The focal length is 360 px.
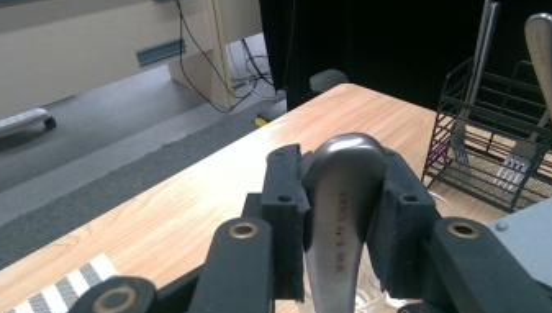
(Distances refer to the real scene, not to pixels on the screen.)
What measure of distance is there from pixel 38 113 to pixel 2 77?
1.848 feet

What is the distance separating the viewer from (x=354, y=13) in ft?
4.592

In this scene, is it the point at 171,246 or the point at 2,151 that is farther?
the point at 2,151

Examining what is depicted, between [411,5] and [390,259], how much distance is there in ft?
4.297

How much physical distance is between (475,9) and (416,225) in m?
1.194

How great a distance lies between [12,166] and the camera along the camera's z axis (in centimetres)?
154.0

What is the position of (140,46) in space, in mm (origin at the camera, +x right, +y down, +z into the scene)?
(-530, -431, 1415)

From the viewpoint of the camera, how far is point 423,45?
1.220m

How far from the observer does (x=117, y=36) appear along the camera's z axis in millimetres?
1342

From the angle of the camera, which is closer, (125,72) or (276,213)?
(276,213)

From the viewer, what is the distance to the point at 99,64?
1.344m

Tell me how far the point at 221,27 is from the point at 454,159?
4.596 feet

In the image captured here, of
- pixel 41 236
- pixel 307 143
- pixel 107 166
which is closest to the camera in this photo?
pixel 307 143

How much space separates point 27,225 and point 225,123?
2.820 ft

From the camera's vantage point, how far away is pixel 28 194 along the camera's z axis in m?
1.394

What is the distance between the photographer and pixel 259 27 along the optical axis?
1.748 m

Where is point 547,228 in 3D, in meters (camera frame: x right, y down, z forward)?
(0.112, 0.030, 0.140)

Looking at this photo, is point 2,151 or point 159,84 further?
point 159,84

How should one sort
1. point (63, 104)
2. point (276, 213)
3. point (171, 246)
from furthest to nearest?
point (63, 104)
point (171, 246)
point (276, 213)

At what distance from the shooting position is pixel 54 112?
6.198 ft

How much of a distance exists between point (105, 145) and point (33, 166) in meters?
0.283

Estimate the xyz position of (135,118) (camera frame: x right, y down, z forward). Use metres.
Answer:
(-0.695, -0.188, 1.799)

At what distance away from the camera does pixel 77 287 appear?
0.350m
